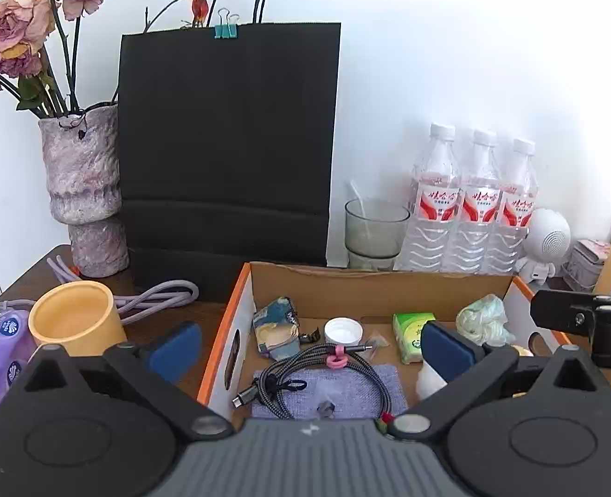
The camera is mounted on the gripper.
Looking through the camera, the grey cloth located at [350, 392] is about 0.300 m away.
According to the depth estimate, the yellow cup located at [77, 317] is 0.313 m from the camera.
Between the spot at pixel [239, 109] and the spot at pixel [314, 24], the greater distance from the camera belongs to the spot at pixel [239, 109].
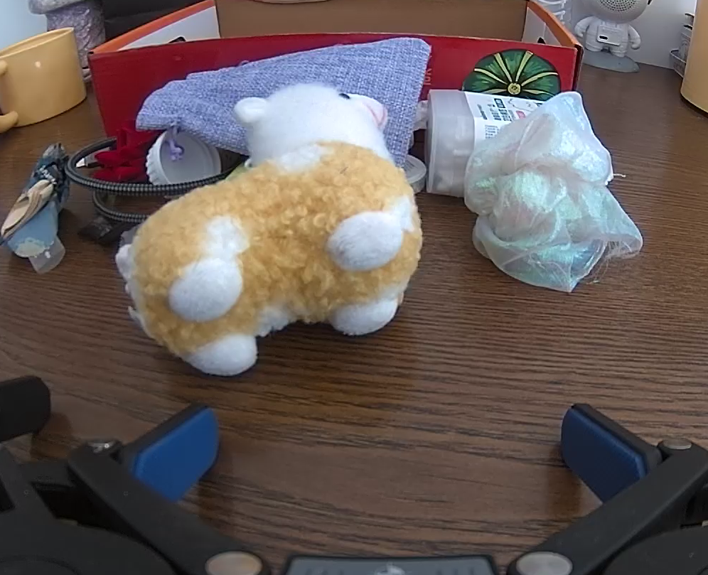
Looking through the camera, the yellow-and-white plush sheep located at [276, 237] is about 0.159 m away.
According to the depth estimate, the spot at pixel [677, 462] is 0.075 m from the camera.
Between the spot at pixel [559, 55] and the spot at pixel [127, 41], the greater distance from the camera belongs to the spot at pixel [127, 41].
